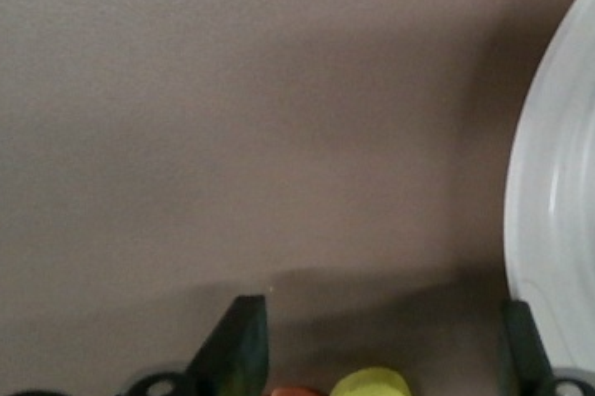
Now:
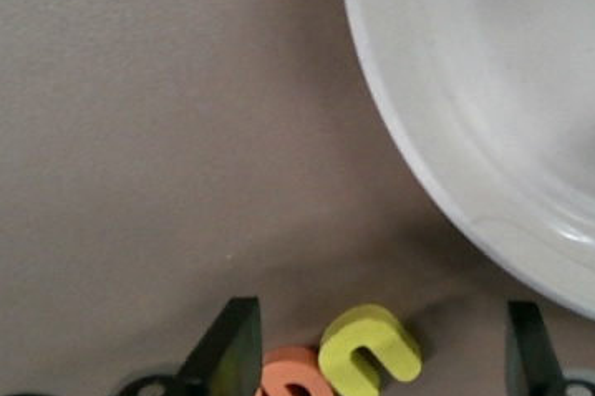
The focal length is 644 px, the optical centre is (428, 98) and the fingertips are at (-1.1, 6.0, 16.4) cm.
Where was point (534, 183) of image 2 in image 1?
[580, 279]
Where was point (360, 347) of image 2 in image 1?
out of view
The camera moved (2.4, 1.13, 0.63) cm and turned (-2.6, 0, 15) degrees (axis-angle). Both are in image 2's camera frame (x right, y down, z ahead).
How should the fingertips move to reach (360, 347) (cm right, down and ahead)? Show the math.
Match in image 1: out of view, so can't triangulate
Estimated depth ≈ 17.8 cm
Right of the camera = (x - centre x) · depth / focal length = (360 - 428) · 17.8 / 644 = -1.9 cm
Down from the camera = (y - centre y) · depth / focal length = (347 - 98) · 17.8 / 644 = 6.9 cm
Offset = (right, down, depth) - fingertips = (-1.9, 6.9, 17.8) - (-1.1, 6.0, 16.4) = (-0.8, 0.9, 1.4) cm
Between the fingers? maybe
